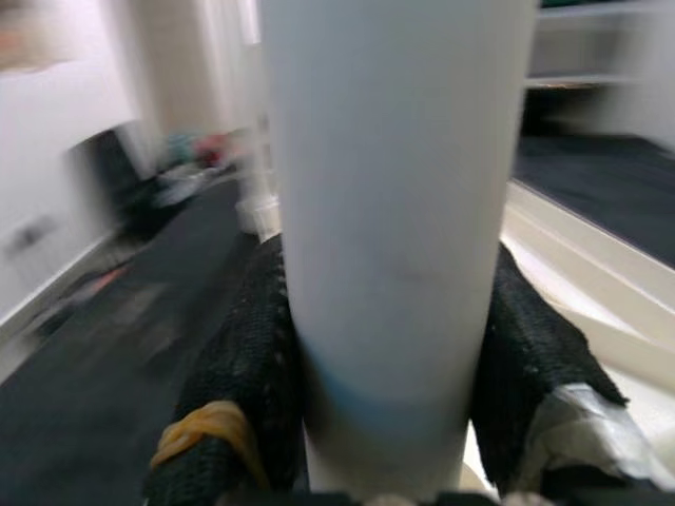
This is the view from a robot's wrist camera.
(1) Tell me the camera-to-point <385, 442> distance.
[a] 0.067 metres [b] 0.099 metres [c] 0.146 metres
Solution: a
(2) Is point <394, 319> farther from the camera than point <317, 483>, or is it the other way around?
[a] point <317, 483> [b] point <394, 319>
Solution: a
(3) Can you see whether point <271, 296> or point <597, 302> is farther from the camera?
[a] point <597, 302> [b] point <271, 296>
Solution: a
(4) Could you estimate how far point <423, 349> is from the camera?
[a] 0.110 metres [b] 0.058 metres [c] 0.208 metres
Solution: b
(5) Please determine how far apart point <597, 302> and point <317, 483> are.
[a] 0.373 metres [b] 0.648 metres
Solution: a
